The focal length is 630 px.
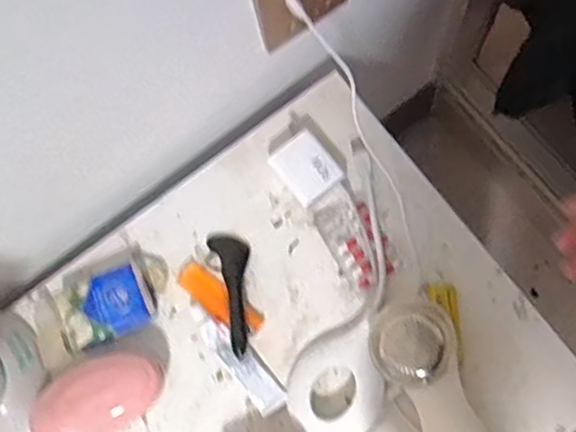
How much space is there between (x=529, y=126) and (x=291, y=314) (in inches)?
22.66

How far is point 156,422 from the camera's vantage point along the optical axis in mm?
549

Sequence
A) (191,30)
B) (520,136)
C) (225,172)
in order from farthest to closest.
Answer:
(520,136) → (191,30) → (225,172)

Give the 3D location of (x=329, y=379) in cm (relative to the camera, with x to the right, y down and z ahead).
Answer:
(3.6, 14.2, 54.3)

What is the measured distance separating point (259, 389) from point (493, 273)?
0.229 metres

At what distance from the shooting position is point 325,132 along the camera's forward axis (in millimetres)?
591

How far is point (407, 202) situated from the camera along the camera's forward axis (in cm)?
56.6

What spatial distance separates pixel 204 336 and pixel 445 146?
24.88 inches

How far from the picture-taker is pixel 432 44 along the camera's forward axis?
30.41 inches

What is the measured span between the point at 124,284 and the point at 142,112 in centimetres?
23.0

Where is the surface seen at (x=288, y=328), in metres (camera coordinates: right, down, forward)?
(0.001, 0.101, 0.558)

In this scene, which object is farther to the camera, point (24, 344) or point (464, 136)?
point (464, 136)

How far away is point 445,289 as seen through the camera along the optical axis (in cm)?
54.1

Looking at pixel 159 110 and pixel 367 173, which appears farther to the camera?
pixel 159 110

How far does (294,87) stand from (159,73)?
14.9 cm

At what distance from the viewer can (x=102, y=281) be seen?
21.60 inches

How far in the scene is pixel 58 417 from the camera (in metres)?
0.518

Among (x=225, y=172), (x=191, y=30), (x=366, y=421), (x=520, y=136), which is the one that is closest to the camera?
(x=366, y=421)

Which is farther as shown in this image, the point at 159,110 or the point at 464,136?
the point at 464,136

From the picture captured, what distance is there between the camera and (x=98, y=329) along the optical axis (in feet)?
1.790

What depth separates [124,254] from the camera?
1.892 ft

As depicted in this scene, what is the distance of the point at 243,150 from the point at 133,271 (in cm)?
15.1

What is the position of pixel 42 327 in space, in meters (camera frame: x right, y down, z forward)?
(-0.219, 0.099, 0.566)
